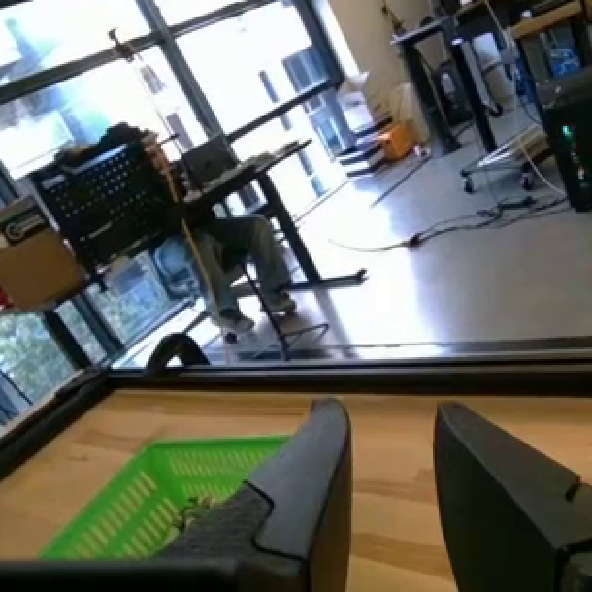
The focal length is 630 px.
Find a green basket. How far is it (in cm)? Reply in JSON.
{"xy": [123, 526], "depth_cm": 42.1}
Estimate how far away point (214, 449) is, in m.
0.42
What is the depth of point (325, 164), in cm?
491.6
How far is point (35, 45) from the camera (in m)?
3.75
